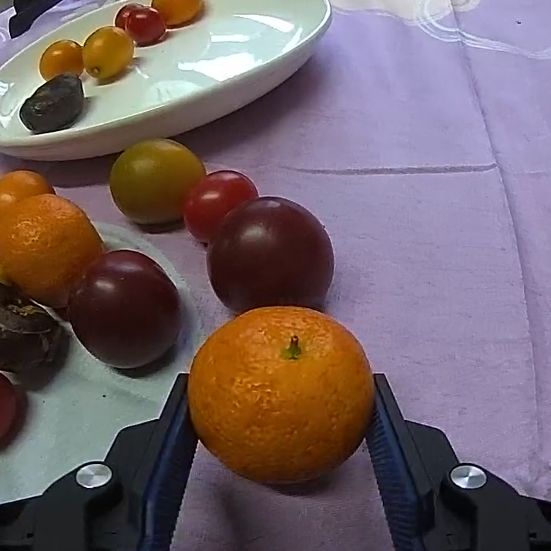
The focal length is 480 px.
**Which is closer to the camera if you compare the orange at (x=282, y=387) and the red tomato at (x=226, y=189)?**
The orange

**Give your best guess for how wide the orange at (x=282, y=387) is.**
Roughly 41mm

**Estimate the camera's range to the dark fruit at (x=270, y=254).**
Roughly 141mm

